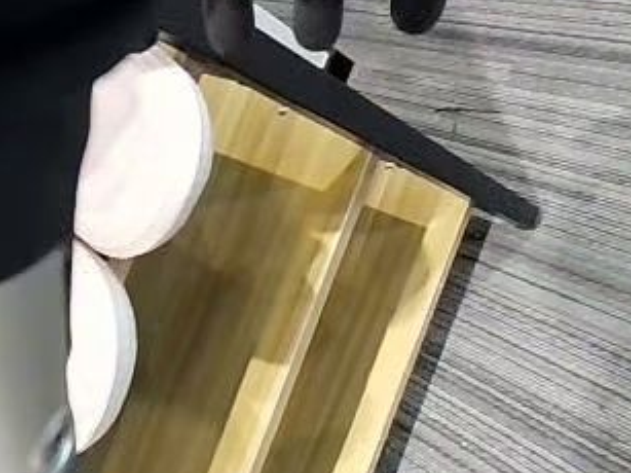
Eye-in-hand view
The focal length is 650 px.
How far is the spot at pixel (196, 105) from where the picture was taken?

26.2 cm

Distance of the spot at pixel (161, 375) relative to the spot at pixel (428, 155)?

25.4 cm

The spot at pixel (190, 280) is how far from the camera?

48.7 cm

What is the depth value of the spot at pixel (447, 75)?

73.7 cm

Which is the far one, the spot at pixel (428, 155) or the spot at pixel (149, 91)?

The spot at pixel (428, 155)

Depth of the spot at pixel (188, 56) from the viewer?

27.3 cm

